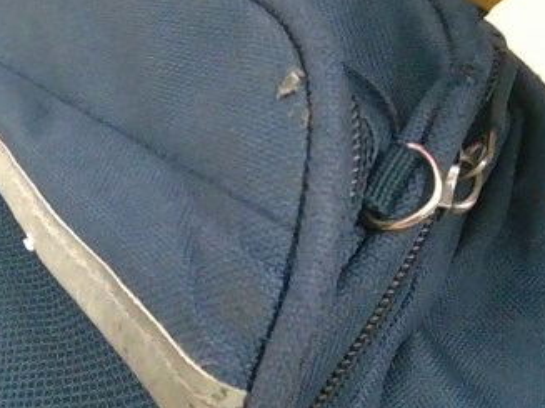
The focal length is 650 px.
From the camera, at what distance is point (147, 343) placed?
8.2 cm

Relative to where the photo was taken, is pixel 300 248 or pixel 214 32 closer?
pixel 300 248

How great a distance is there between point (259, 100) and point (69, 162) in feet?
0.128

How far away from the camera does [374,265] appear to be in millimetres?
98

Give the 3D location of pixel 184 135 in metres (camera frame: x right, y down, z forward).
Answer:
(-0.014, -0.011, 0.100)

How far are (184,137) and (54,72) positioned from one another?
1.91 inches

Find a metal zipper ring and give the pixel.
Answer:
[427, 180]

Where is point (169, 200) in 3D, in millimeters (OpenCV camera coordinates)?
(-15, 0, 94)

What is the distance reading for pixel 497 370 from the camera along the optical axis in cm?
14.2

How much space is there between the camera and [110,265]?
92mm

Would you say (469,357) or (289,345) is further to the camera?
(469,357)

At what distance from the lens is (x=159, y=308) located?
0.271ft

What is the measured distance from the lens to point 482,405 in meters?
0.136

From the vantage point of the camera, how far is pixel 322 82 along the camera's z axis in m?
0.091

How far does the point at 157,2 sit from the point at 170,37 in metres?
0.011

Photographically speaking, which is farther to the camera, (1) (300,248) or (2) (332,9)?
(2) (332,9)

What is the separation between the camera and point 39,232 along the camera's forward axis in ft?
0.354

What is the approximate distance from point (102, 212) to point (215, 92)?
25 mm
